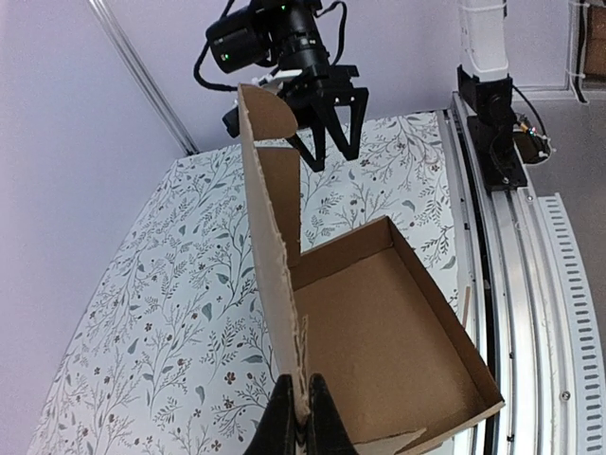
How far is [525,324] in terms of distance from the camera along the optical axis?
29.1 centimetres

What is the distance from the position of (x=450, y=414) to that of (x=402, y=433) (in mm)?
51

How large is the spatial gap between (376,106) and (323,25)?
226 millimetres

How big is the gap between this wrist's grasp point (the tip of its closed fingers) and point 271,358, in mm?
317

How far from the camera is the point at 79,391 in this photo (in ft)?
1.45

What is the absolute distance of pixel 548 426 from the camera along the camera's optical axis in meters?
0.21

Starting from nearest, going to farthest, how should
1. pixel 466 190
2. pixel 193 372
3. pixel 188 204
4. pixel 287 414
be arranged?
pixel 287 414 → pixel 193 372 → pixel 466 190 → pixel 188 204

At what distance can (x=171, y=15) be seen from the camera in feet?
2.02

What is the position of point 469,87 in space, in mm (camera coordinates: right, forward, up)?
(241, 391, 192)

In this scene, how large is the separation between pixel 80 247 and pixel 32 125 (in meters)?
0.28

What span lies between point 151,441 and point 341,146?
0.46 metres

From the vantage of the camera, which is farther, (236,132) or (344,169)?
(344,169)

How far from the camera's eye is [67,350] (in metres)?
0.52

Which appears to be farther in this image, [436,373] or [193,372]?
[193,372]

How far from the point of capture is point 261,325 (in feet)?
1.38

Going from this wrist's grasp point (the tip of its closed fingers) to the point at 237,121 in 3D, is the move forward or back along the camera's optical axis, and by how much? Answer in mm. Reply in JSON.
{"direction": "forward", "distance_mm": 201}

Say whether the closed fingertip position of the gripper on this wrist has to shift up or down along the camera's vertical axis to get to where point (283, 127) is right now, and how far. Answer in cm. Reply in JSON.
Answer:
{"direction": "up", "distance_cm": 13.7}

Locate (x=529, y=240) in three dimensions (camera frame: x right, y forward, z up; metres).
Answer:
(0.301, 0.351, -0.024)

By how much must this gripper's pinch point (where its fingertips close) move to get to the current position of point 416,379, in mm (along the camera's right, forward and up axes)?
(121, 205, -112)

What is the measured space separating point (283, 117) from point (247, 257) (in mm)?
295

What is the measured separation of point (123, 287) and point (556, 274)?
28.89 inches

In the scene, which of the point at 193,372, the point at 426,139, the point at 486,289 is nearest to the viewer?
the point at 486,289

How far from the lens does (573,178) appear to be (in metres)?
0.38

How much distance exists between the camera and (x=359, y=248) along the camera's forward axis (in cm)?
40.9

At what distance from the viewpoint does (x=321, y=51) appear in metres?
0.33

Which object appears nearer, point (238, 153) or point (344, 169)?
point (344, 169)

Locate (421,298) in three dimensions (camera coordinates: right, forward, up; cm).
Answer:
(14.3, 35.5, -8.9)
